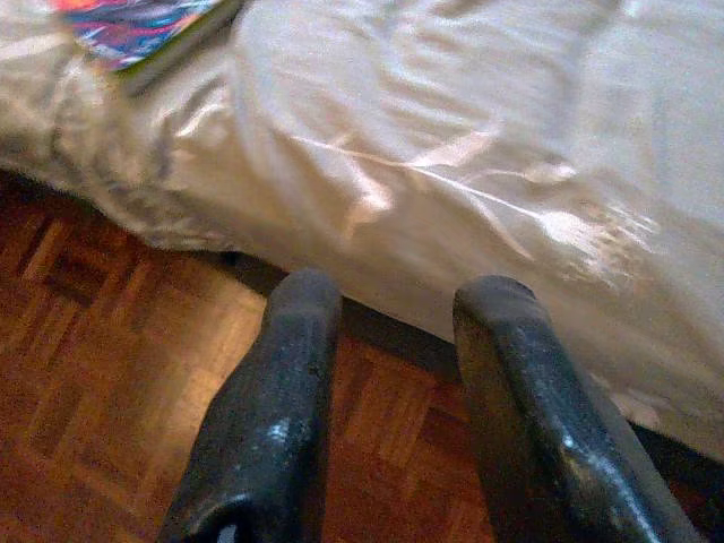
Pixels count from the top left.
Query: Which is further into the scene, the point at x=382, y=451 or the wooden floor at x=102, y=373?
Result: It would be the wooden floor at x=102, y=373.
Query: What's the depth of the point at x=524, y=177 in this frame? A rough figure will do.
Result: About 298 millimeters from the camera.
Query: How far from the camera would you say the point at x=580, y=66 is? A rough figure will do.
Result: The depth is 314 millimeters.
